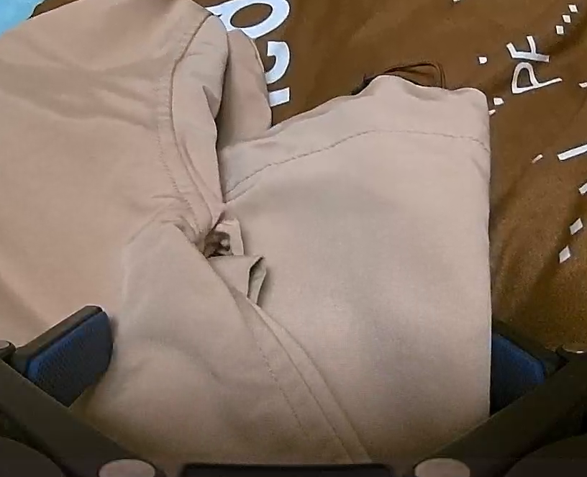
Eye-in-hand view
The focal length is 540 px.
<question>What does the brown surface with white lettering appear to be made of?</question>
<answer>Fabric</answer>
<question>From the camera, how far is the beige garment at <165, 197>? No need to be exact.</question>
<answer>158 millimeters</answer>
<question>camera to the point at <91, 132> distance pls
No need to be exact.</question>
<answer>200 millimeters</answer>
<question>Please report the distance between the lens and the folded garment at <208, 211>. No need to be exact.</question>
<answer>158 millimeters</answer>
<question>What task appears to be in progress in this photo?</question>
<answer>Folding or handling a garment</answer>
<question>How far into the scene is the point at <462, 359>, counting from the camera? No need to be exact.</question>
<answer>112 millimeters</answer>
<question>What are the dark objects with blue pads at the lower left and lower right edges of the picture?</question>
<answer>Gripper fingers</answer>
